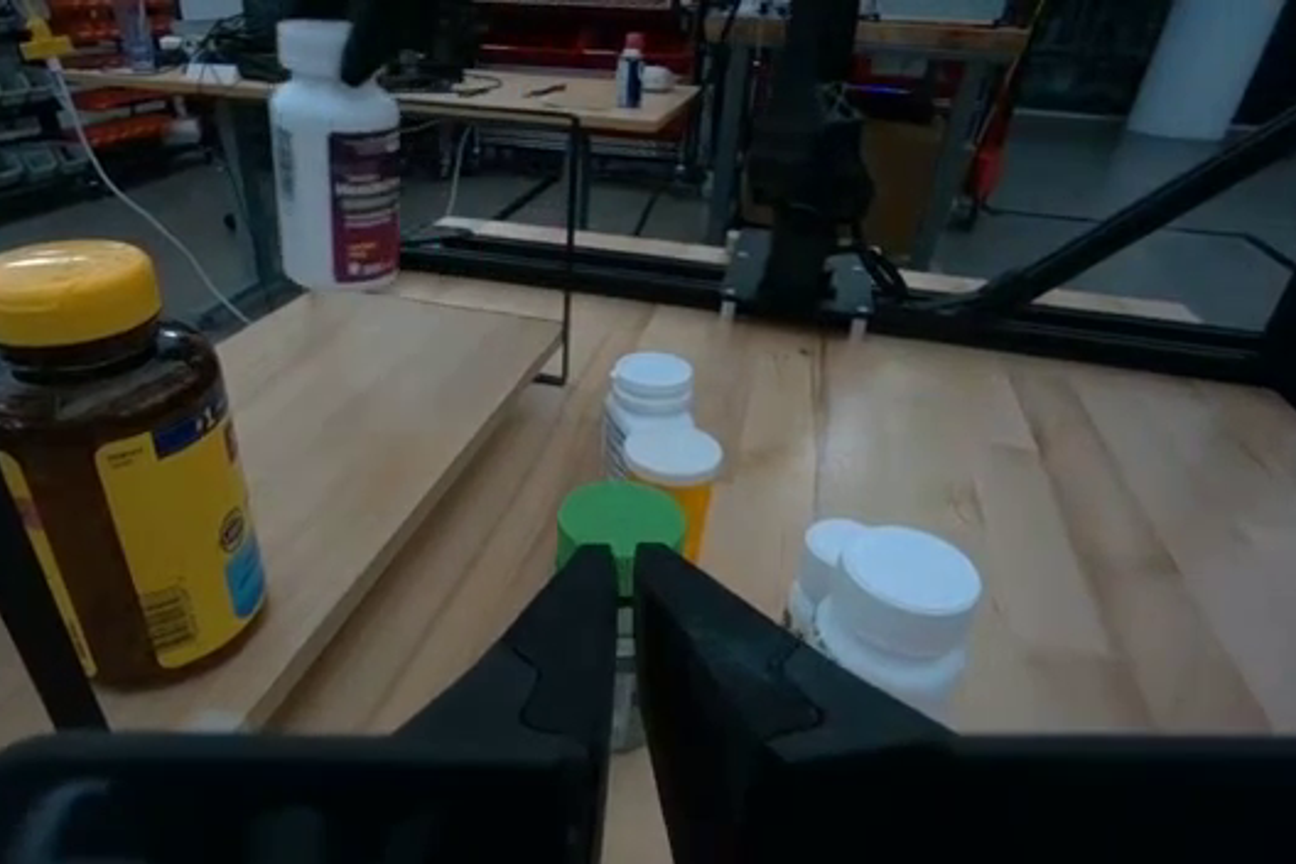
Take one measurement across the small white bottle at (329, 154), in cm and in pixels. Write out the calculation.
Real size ~ 6.2 cm
Opposite edges: (273, 154), (396, 154)
Size in pixels = 396 - 273 = 123 px
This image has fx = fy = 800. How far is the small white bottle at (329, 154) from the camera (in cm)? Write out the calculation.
Distance = focal length * real size / size in pixels = 800 * 6.2 / 123 = 40.3 cm
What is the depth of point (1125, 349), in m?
0.62
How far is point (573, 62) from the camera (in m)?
2.69
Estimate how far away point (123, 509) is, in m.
0.23
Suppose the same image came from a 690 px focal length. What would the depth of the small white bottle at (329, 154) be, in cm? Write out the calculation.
Distance = focal length * real size / size in pixels = 690 * 6.2 / 123 = 34.8 cm
